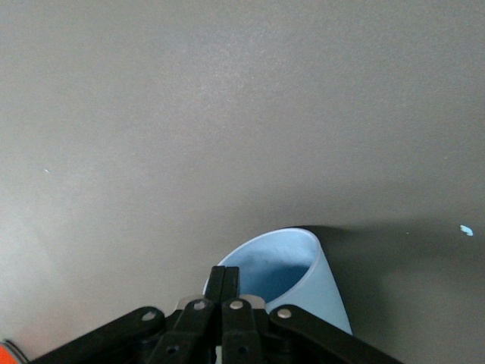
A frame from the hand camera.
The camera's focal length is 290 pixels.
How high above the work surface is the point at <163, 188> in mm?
0 mm.
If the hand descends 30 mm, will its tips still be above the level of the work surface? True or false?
True.
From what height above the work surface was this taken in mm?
179 mm.
